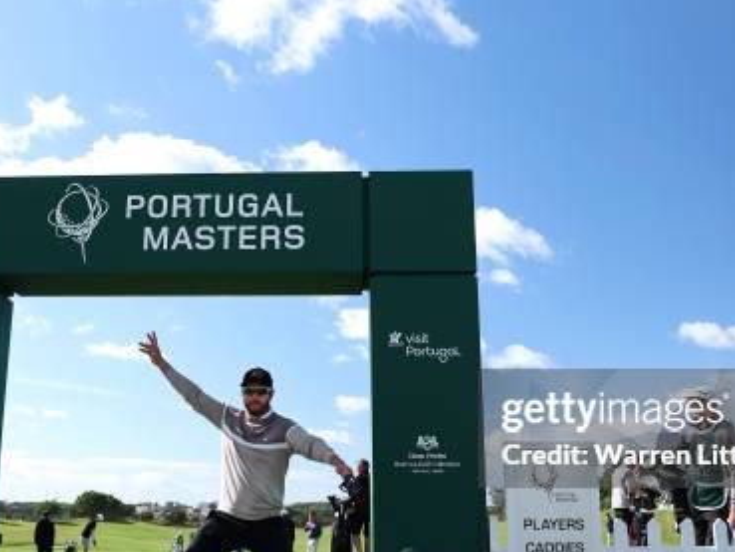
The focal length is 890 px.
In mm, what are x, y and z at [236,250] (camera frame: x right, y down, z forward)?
(-1131, -222, 7622)

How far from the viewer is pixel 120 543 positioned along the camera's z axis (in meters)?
33.0

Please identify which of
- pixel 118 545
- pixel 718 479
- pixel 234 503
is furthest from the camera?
pixel 118 545

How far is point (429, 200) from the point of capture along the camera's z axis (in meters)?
7.58

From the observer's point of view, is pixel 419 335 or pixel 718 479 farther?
pixel 718 479

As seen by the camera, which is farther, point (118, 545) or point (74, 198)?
point (118, 545)

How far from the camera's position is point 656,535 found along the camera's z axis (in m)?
6.81

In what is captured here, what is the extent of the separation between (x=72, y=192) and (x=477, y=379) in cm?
391

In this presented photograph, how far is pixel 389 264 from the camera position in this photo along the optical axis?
24.5ft

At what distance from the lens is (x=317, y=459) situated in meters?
6.63

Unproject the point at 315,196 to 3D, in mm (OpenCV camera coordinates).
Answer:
(-447, -688, 7663)

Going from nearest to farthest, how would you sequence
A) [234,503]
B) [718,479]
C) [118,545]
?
[234,503]
[718,479]
[118,545]

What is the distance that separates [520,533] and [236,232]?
135 inches

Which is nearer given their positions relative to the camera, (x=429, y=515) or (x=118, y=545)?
(x=429, y=515)

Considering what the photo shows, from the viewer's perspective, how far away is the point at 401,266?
7447 mm

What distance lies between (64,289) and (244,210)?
1.89 meters

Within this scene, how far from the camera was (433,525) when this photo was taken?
6.97m

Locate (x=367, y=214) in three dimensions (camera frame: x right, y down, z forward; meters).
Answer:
(0.00, -0.53, 7.62)

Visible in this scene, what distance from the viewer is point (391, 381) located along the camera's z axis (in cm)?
723

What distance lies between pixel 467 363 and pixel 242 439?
1.91 m

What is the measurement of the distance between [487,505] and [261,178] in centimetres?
337

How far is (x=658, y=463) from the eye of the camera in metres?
9.15

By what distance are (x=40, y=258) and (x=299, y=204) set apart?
232 centimetres
